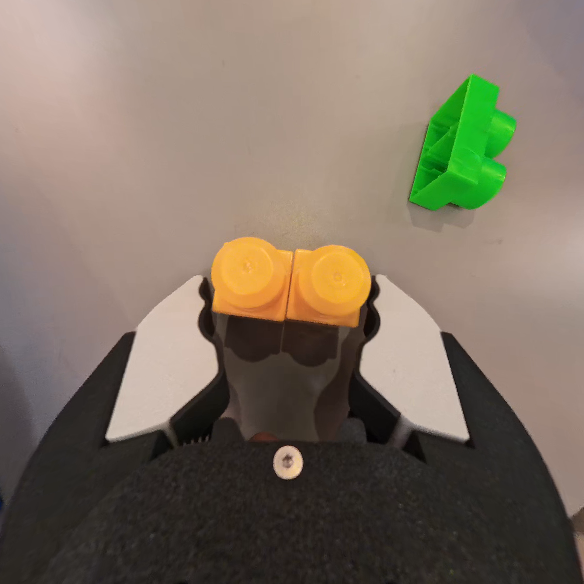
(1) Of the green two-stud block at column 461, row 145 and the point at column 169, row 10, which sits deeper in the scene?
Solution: The point at column 169, row 10
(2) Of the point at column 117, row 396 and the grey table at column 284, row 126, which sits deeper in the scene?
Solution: The grey table at column 284, row 126
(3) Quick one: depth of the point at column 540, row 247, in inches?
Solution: About 6.1 in
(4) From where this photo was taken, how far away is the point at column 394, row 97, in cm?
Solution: About 16.8 cm
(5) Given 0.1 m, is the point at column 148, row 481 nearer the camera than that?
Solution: Yes
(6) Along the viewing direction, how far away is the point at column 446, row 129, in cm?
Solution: About 16.1 cm
